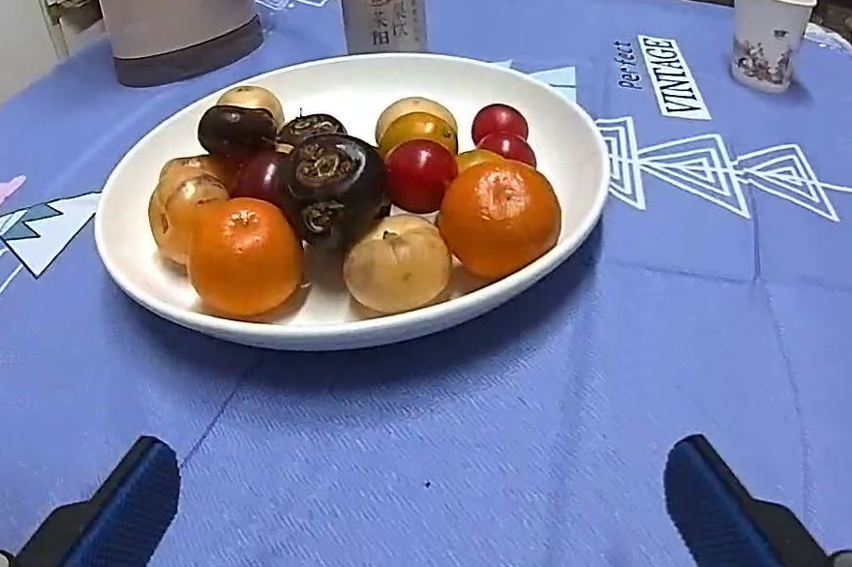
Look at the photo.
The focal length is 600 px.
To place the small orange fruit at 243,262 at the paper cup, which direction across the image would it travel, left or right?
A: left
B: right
B: right
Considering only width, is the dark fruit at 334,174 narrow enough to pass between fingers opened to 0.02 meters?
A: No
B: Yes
A: No
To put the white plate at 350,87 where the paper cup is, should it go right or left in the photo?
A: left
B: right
B: right
